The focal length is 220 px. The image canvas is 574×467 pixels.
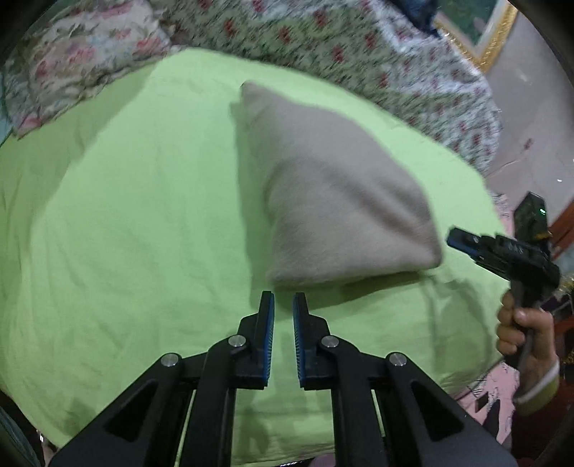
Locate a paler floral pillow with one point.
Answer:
(72,60)

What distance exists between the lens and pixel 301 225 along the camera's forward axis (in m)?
0.157

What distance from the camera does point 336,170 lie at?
0.179 metres

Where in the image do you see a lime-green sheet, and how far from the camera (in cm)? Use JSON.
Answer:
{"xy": [125, 215], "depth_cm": 15.9}

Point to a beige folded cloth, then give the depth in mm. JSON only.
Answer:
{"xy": [333, 187], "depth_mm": 175}

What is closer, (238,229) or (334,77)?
(238,229)

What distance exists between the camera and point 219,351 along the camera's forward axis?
2.76 inches

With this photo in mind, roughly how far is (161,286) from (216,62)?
0.477m

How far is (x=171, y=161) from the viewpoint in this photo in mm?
207

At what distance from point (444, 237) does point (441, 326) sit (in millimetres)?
176

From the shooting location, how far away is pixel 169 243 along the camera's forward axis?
0.533ft

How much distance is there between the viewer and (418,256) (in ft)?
0.702

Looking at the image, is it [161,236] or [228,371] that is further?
[161,236]

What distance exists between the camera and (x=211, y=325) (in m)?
0.142

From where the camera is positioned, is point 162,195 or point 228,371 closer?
point 228,371

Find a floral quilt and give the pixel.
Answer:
[323,39]

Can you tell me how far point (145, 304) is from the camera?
13.2 cm

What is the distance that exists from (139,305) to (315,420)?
0.156 metres

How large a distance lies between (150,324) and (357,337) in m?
0.167

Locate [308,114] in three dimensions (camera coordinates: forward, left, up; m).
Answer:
(0.221, -0.029, 0.144)

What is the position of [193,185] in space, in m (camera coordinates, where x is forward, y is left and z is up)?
(0.201, 0.088, 0.055)
